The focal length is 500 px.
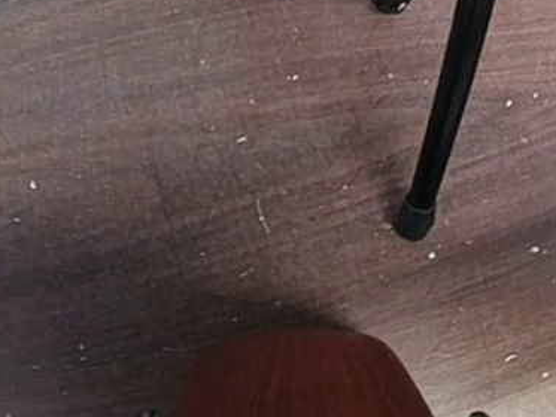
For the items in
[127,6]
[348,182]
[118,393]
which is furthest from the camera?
[127,6]

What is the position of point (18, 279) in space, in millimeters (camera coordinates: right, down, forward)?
(-139, 39, 245)

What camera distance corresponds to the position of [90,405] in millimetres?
227

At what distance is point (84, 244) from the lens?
251 mm

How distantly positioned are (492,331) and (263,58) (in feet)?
0.65

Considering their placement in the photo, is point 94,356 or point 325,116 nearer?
point 94,356

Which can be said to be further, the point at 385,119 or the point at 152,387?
the point at 385,119

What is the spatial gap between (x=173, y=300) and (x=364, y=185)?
4.50 inches

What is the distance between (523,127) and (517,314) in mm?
112

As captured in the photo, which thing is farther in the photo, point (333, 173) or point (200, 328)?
point (333, 173)

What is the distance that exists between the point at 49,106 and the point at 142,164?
0.240 feet

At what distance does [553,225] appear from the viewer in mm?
255

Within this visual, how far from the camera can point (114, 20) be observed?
293mm

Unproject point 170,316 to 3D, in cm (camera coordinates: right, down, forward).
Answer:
(-5.3, 5.3, 24.1)

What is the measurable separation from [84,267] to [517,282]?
8.98 inches

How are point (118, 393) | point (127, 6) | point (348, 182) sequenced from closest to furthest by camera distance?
point (118, 393) → point (348, 182) → point (127, 6)

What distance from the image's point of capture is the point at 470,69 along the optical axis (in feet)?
0.56

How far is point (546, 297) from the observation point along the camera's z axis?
0.797ft

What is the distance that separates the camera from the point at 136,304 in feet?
0.80

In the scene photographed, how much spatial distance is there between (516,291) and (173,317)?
178 mm

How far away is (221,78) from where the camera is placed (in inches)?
11.01

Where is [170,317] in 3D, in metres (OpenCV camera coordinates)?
(-0.053, 0.054, 0.241)

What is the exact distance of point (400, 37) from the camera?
0.949ft
